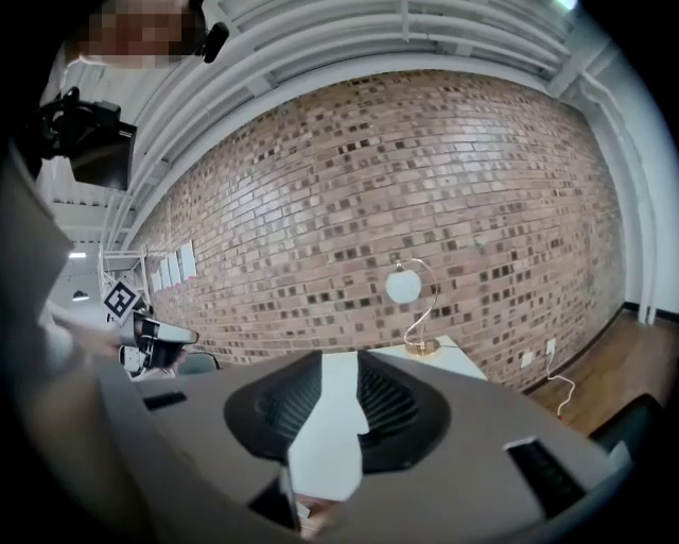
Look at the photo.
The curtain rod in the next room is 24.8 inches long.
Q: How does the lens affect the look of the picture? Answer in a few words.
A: Strong fisheye distortion with dark corners
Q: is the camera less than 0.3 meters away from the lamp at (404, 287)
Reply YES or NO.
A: NO.
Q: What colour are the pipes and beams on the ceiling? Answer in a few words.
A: White or pale grey
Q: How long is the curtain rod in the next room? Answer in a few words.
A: 24.8 inches
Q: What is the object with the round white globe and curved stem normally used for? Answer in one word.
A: Lighting
